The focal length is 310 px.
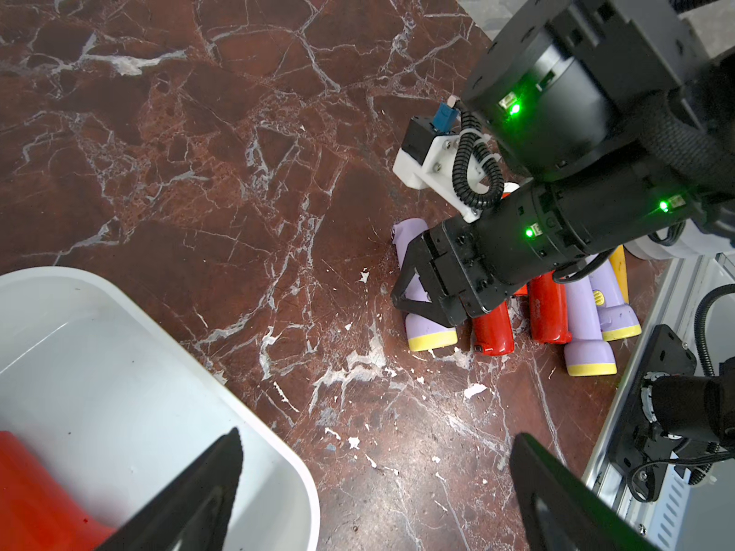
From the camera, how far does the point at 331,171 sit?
33.4cm

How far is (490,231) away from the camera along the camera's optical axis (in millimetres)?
208

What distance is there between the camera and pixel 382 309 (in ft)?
1.02

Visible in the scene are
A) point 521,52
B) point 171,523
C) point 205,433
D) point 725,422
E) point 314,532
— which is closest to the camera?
point 171,523

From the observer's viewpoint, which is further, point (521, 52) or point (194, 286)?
point (194, 286)

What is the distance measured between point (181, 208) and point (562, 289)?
1.294 feet

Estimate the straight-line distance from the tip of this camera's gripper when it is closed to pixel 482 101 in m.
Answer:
0.14

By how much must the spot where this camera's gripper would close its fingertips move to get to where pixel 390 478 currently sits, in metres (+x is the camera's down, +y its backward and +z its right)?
(0.119, -0.180, 0.018)

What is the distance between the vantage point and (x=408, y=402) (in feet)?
0.97

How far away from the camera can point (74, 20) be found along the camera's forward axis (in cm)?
29.4

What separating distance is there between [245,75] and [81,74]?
5.52 inches

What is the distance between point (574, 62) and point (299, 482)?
254 millimetres

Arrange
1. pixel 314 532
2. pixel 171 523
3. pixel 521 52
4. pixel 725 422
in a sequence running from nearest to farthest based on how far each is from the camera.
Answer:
pixel 171 523 < pixel 521 52 < pixel 314 532 < pixel 725 422

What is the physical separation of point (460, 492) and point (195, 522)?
28.5cm

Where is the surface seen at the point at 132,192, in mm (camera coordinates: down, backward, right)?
(-67, -273, -204)

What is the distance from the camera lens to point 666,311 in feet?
1.42

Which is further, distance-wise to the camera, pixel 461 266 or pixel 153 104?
pixel 153 104

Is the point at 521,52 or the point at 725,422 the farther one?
the point at 725,422

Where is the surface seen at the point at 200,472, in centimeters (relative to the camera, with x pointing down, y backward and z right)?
(4.5, -7.6, -4.1)

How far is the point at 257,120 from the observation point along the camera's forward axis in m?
0.32

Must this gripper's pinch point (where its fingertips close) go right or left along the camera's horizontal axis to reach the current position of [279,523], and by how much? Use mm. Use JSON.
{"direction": "left", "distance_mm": 69}

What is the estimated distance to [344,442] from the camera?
0.893 ft

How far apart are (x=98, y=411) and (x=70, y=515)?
59mm

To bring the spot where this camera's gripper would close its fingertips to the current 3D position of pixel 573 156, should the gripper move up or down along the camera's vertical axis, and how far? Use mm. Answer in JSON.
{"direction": "up", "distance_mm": 101}

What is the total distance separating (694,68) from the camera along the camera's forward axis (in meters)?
0.12

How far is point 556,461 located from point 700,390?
0.40 m

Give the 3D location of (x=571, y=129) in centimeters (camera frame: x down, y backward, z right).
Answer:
(-6.0, -13.2, 8.9)
